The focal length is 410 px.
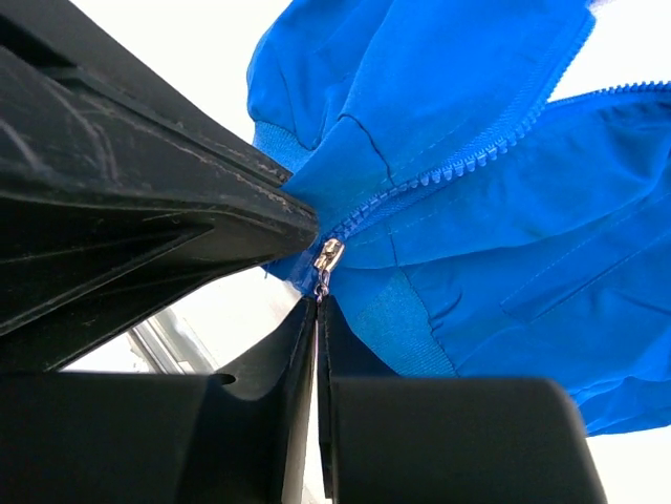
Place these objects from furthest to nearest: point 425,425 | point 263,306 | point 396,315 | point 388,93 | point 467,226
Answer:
1. point 263,306
2. point 396,315
3. point 467,226
4. point 388,93
5. point 425,425

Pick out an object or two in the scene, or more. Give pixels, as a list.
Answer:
- black wedge [157,210]

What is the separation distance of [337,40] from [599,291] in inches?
7.59

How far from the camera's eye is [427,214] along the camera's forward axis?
6.80 inches

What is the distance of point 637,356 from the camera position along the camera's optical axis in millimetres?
205

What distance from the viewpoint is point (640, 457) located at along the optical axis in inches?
10.10

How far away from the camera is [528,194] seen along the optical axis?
17.8 cm

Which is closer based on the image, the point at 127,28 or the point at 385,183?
the point at 385,183

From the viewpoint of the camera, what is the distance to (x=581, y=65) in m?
0.245

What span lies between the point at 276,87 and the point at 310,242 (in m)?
0.107

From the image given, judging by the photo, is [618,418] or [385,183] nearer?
[385,183]

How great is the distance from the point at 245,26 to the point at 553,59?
22.5cm

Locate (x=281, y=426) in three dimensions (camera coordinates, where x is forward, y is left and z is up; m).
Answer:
(0.053, 0.007, -0.022)

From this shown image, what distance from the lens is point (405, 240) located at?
17.4 cm

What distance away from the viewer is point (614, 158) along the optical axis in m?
0.185

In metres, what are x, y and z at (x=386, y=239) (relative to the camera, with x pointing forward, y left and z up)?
(0.172, -0.021, 0.008)

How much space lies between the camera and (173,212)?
70 millimetres

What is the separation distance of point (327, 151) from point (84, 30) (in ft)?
0.179
